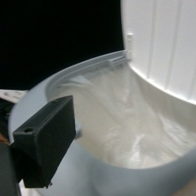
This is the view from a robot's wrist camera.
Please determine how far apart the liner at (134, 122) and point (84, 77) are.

13.4 cm

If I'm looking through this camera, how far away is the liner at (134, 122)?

32.4 cm

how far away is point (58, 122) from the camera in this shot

7.9 cm

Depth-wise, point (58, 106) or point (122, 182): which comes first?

Point (58, 106)

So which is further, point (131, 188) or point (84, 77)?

Point (84, 77)

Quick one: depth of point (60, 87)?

23.3 cm

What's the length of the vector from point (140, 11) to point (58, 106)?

17.8 cm

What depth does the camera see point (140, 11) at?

20.6 cm

